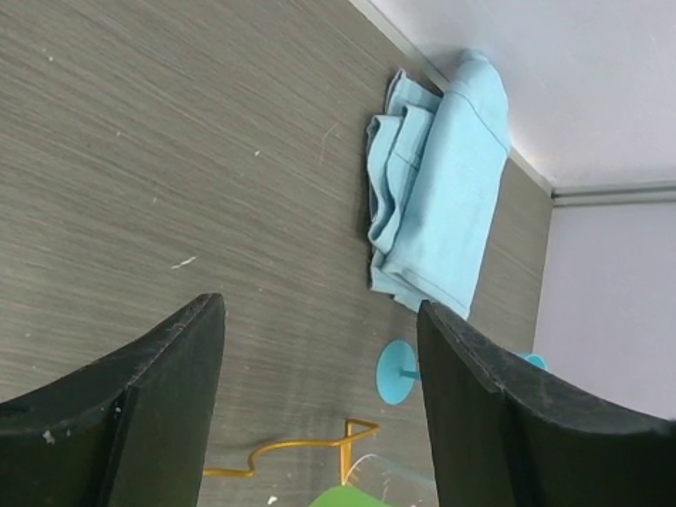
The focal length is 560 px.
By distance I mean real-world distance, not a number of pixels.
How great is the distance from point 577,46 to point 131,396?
27.43 inches

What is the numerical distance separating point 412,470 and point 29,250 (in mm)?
512

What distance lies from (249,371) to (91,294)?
162mm

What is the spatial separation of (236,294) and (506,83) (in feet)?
1.60

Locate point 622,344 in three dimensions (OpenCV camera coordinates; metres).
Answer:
(0.456, 0.146, 0.896)

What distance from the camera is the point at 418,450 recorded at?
0.69 metres

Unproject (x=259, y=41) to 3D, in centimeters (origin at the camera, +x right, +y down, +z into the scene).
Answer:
(-7.2, -19.4, 50.5)

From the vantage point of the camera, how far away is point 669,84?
67.6 cm

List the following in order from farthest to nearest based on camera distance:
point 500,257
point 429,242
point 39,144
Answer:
point 500,257
point 429,242
point 39,144

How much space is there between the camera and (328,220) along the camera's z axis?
1.875ft

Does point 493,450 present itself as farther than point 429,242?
No

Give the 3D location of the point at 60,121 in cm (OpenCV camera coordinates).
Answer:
(-19.2, -9.1, 37.7)

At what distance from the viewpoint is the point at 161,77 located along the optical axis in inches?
17.03

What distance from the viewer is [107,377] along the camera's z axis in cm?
8.9

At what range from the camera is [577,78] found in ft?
2.31

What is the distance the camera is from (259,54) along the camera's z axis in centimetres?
50.5

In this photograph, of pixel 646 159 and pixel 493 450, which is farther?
pixel 646 159

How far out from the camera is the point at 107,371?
9.2 centimetres

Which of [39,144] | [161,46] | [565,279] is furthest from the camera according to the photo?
[565,279]

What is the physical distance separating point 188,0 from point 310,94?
14.9cm

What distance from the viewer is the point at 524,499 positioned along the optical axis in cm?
7.1

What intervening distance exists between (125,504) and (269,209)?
1.459 feet

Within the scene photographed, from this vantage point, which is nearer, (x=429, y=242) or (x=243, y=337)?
(x=243, y=337)
